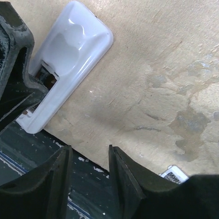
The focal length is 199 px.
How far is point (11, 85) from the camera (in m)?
0.133
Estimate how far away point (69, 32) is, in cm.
16.4
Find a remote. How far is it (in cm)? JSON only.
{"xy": [73, 50], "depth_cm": 16.6}
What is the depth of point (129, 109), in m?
0.179
